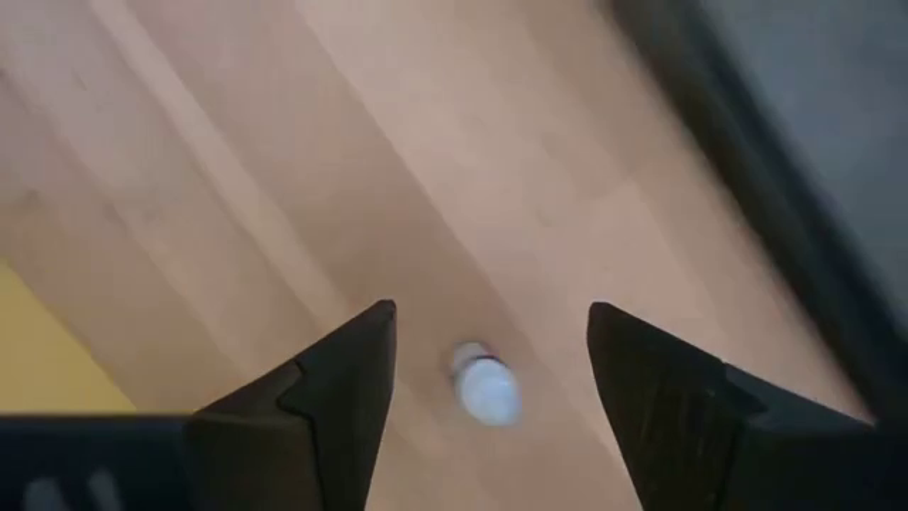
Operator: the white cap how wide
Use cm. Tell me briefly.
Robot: roughly 2.0 cm
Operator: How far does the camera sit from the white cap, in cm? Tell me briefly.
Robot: Looks like 14.1 cm.
